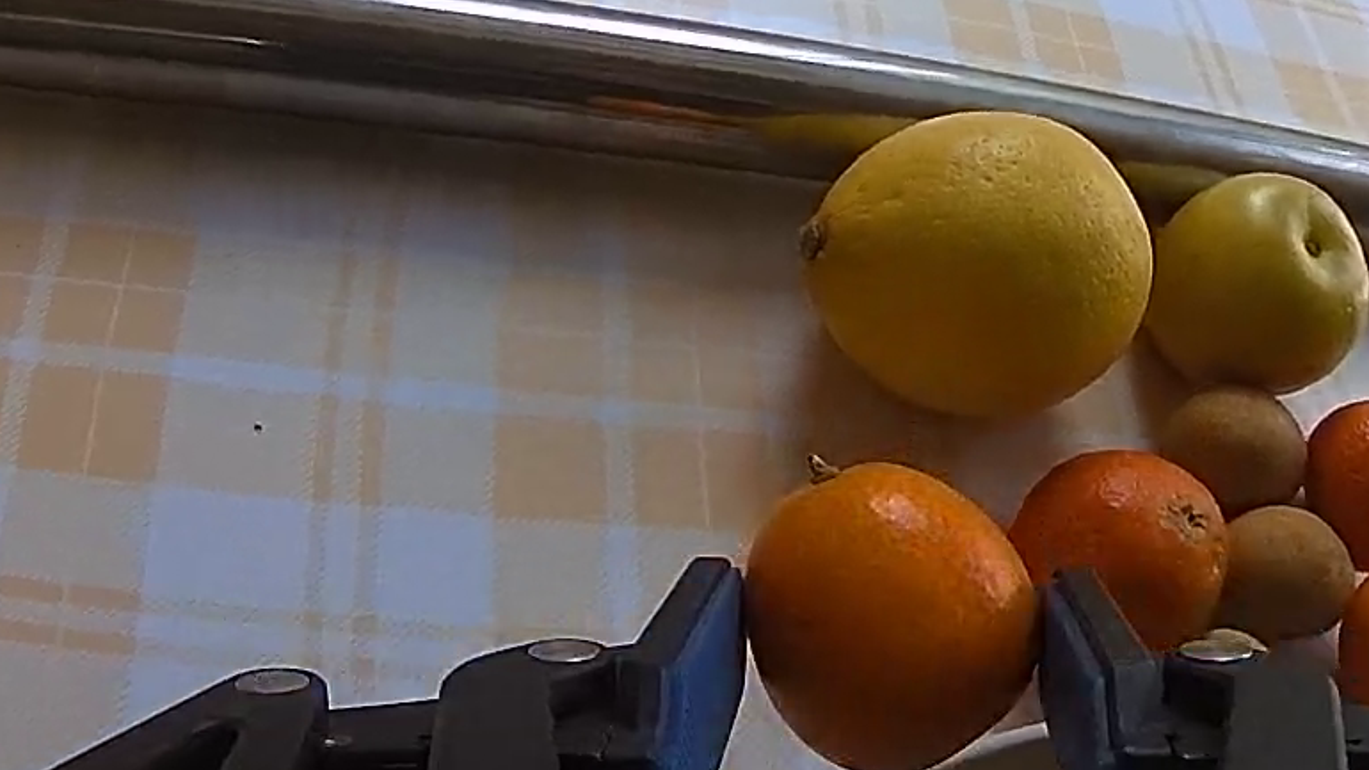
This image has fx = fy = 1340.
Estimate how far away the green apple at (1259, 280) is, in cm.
27.2
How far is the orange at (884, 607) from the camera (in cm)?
14.7
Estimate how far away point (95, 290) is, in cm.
20.2
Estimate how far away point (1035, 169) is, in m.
0.23
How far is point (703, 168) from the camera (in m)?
0.26
